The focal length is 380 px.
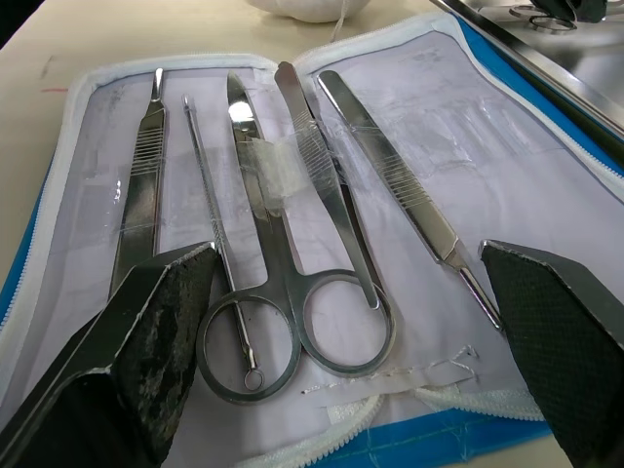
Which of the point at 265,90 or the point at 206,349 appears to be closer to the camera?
the point at 206,349

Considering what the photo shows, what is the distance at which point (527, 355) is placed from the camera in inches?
2.98

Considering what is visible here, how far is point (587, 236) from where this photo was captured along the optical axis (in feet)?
0.35

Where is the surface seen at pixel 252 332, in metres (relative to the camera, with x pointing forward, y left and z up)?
(0.094, 0.015, -0.025)

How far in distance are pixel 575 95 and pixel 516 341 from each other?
0.12 meters

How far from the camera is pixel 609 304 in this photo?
6.2 cm

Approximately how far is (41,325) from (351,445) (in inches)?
3.02

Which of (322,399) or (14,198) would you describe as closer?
(322,399)

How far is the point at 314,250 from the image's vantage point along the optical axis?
0.11 m

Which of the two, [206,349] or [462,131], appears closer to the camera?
[206,349]

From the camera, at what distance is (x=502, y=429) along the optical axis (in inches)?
3.13

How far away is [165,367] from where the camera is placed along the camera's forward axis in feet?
0.22

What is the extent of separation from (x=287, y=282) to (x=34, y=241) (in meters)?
0.07

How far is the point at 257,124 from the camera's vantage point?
0.477ft

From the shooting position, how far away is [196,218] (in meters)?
0.12

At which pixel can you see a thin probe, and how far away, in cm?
[214,214], 11.7 cm

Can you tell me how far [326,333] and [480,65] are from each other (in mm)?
153

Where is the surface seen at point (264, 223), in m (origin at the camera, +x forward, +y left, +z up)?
(0.113, 0.014, 0.002)
